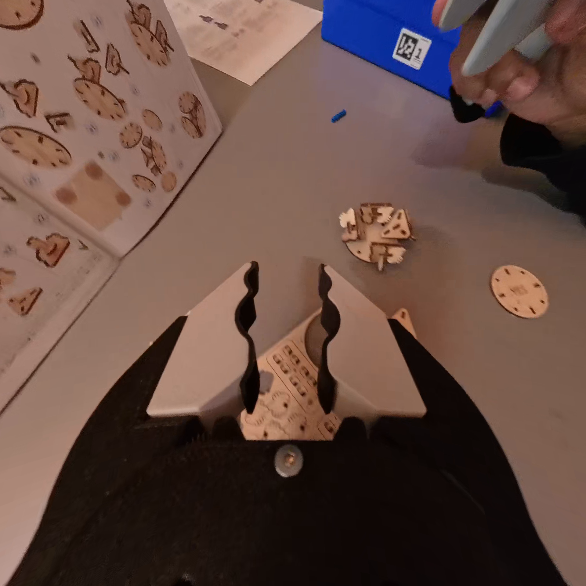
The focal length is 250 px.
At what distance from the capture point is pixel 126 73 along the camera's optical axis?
18.2 cm

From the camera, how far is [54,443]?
0.544 ft

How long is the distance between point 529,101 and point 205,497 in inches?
10.39

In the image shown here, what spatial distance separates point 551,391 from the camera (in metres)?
0.203

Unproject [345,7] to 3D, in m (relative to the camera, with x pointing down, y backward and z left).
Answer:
(-0.369, -0.318, -0.067)

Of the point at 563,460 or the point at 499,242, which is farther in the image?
the point at 499,242

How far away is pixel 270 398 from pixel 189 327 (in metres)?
0.119

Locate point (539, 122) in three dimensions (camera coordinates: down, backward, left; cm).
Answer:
(-12.1, -17.4, -17.5)

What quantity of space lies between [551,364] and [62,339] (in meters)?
0.401

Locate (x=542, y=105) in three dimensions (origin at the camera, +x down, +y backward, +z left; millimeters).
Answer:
(-123, -161, -163)

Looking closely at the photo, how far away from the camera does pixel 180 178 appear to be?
9.55 inches

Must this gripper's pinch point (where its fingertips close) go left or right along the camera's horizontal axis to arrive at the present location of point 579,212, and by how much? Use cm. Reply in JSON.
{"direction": "right", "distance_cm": 31.9}

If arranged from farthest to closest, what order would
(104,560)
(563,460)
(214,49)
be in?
(214,49), (563,460), (104,560)

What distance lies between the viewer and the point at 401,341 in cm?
8.4

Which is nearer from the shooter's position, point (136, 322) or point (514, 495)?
point (514, 495)

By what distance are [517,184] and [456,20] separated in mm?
242

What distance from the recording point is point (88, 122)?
0.170 m

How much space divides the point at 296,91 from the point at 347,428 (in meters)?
0.391

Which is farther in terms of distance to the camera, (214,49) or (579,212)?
(214,49)

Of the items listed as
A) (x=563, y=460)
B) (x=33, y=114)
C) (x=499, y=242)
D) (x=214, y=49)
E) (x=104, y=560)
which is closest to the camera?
(x=104, y=560)

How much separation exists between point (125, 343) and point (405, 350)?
202mm

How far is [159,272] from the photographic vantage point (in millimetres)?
215

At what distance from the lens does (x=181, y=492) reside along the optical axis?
0.046m

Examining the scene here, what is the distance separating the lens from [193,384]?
0.228 ft

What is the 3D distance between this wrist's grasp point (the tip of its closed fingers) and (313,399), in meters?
0.102

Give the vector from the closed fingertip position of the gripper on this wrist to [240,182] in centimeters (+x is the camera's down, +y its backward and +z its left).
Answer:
(-10.1, -10.6, 5.5)

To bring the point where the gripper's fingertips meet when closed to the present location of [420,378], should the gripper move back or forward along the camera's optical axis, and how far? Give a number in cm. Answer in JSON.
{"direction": "back", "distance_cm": 8.1}
